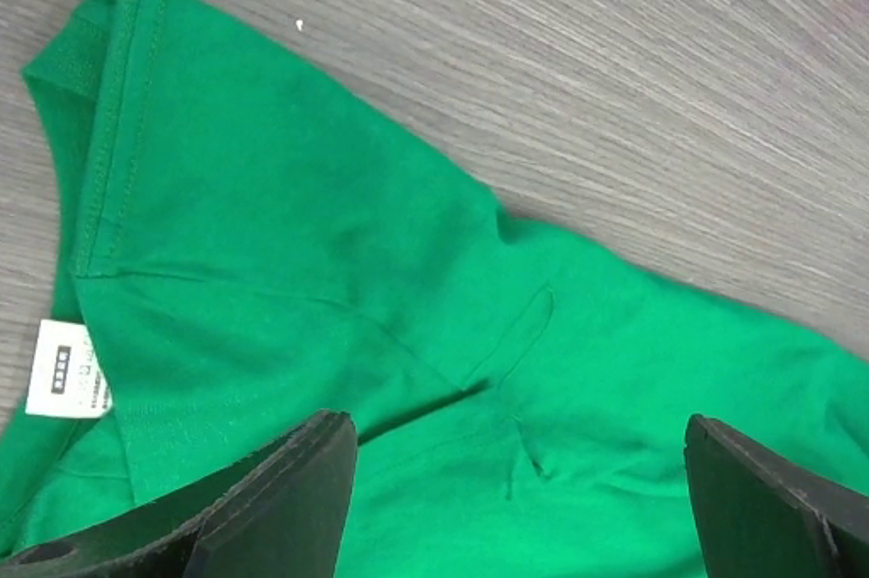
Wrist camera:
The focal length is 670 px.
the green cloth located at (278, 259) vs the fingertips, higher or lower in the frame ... Higher
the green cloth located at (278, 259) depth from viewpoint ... 22.9cm
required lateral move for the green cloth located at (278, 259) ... Left
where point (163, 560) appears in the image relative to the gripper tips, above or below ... Below
